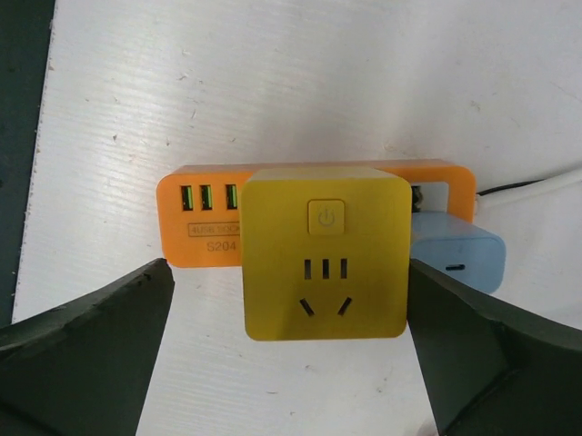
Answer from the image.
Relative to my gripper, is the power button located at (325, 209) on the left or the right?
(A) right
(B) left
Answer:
(A)
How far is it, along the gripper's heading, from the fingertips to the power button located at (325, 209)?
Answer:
6 mm.
